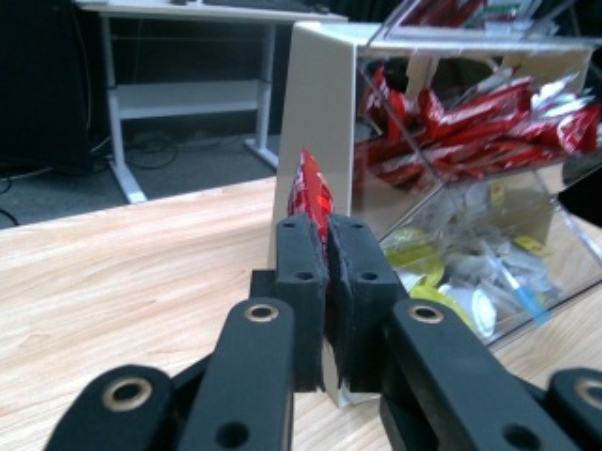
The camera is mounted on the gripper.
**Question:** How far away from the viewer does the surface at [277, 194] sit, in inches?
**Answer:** 12.9 in

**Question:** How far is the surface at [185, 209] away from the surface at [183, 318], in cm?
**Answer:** 18.5 cm

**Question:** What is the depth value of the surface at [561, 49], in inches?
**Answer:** 13.3 in

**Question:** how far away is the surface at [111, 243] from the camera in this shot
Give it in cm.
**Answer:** 43.7 cm

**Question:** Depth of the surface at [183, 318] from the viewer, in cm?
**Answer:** 36.8 cm

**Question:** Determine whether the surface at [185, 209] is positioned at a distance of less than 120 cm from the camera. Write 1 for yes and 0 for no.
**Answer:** 1

